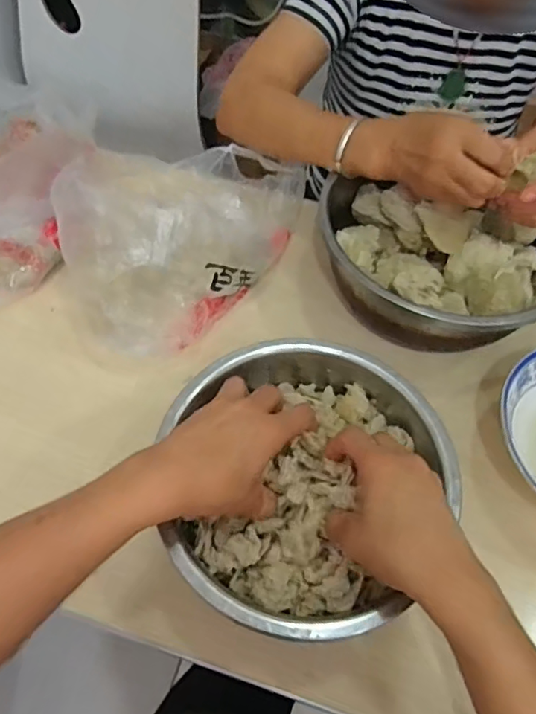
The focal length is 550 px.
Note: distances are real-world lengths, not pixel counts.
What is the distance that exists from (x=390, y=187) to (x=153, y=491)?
1.405 feet

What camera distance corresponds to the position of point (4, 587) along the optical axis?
31.7 centimetres

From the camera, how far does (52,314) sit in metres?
0.595

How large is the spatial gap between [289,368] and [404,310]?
12.1 centimetres

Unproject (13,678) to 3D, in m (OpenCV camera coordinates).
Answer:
(-0.494, 0.624, 1.058)

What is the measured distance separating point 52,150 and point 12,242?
0.104 m

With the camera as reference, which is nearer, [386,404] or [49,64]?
[386,404]

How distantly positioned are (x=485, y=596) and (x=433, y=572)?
0.104 feet

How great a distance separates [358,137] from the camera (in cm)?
55.3

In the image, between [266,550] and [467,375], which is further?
[467,375]

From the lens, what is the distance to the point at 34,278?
1.958 feet

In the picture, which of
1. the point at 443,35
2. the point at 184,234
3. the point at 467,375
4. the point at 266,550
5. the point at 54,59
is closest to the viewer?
the point at 266,550

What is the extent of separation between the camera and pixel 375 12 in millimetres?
692

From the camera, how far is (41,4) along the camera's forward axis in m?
0.943

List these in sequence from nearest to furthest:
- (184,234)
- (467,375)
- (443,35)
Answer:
(184,234), (467,375), (443,35)

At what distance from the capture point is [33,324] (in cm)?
58.5

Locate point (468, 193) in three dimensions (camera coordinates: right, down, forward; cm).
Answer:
(18.3, -14.9, 49.9)

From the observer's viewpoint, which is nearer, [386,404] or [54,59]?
[386,404]

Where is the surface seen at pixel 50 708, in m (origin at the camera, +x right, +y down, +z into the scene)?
(-0.424, 0.685, 1.063)

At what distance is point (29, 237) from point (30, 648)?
895 millimetres

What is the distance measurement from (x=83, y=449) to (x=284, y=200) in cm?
37.2

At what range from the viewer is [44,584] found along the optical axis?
32.9cm

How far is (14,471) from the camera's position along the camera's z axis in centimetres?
51.1
